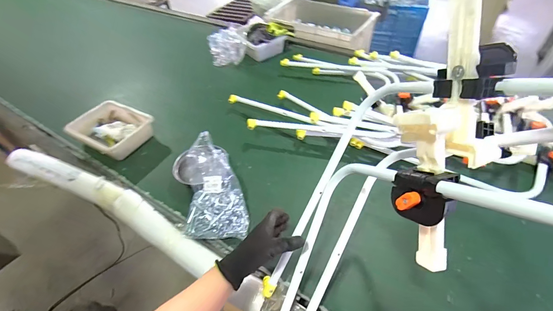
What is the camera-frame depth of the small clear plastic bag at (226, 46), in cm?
124.0
